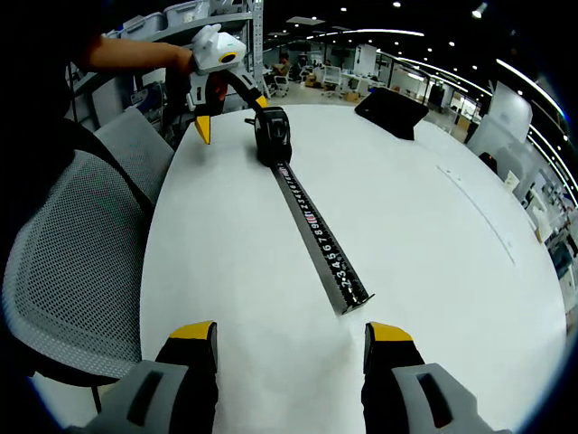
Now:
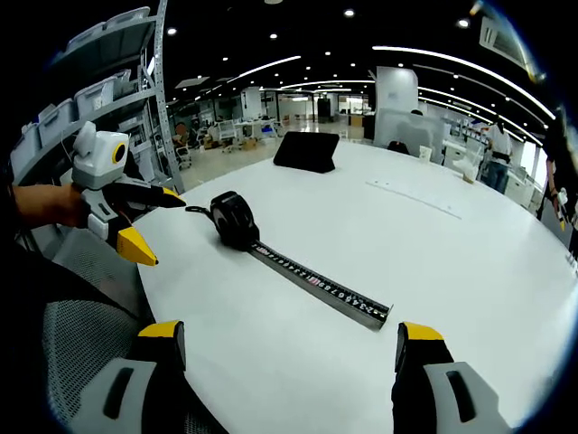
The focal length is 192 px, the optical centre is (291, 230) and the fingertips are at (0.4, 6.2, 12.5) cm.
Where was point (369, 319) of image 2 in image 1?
[338, 296]
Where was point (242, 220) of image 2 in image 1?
[274, 134]
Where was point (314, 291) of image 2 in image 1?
[303, 230]
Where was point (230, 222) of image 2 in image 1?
[263, 132]
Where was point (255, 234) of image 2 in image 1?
[286, 154]
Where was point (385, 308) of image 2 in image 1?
[364, 293]
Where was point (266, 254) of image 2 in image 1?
[285, 175]
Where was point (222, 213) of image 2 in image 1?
[259, 123]
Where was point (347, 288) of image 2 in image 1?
[338, 245]
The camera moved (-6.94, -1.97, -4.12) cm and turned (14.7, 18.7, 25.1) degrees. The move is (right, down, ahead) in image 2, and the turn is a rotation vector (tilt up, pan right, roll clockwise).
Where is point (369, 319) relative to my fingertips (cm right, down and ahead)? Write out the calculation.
Match in image 1: (338, 296)
Lens distortion: too large to triangulate
Depth ≈ 18.9 cm
Right of the camera ≈ 8.9 cm
Down from the camera ≈ 10.1 cm
Offset = (right, down, depth) − fingertips = (8.9, 10.1, 18.9) − (0.4, 6.2, 12.5) = (8.5, 3.9, 6.4) cm
Between the fingers? no
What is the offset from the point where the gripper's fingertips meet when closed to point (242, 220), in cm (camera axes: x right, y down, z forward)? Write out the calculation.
Match in image 1: (274, 134)
Lens distortion: small
With the camera's turn undone = (274, 134) rotated by (-14.7, -18.7, -25.1) degrees = (181, 211)
Parallax in x = 181 − 242 = -61 px
Pixels from centre = 181 − 291 = -110 px
Depth = (focal length × move right − pixels from centre × move ahead) / parallax = (192 × (-6.94) − (-110) × (-4.12)) / (-61) = (-1332.48 − 453.2) / (-61) = -1785.68 / (-61) = 29.3 cm
Right of the camera ≈ -7.7 cm
Down from the camera ≈ -1.6 cm
Offset = (right, down, depth) − fingertips = (-7.7, -1.6, 29.3) − (0.4, 6.2, 12.5) = (-8.1, -7.8, 16.8) cm
Between the fingers? no
